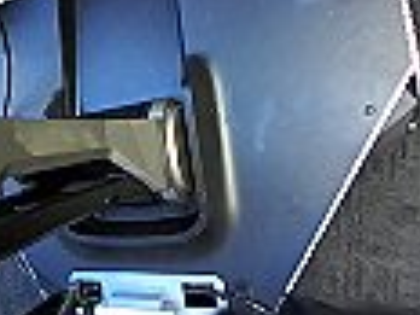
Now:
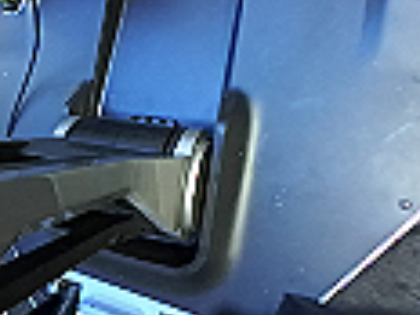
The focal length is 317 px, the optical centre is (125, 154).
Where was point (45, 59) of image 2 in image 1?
[18, 84]
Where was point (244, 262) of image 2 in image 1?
[244, 209]
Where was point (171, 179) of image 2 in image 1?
[149, 138]
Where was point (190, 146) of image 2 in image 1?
[161, 110]
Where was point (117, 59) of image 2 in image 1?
[83, 67]
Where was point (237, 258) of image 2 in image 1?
[237, 207]
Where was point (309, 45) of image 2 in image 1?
[243, 0]
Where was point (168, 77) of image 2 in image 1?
[131, 67]
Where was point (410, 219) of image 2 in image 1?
[377, 121]
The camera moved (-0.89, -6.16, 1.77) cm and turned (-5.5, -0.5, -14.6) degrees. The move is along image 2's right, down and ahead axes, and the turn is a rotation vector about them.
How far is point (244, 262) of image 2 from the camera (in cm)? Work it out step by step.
In image 1: (244, 209)
Lens distortion: small
Corrected for the turn = (244, 209) rotated by (5.5, 0.5, 14.6) degrees = (231, 207)
Parallax in y = 207 - 262 = -55 px
Pixels from centre = 207 - 154 = 53 px
Depth = (focal length × move down - pixels from centre × move ahead) / parallax = (317 × (-6.16) - 53 × 1.77) / (-55) = (-1952.72 - 93.81) / (-55) = -2046.53 / (-55) = 37.2 cm
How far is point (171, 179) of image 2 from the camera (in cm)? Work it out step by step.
In image 1: (149, 138)
Lens distortion: small
Corrected for the turn = (149, 138) rotated by (5.5, 0.5, 14.6) degrees = (159, 115)
Parallax in y = 115 - 179 = -64 px
Pixels from centre = 115 - 154 = -39 px
Depth = (focal length × move down - pixels from centre × move ahead) / parallax = (317 × (-6.16) - (-39) × 1.77) / (-64) = (-1952.72 - (-69.03)) / (-64) = -1883.69 / (-64) = 29.4 cm
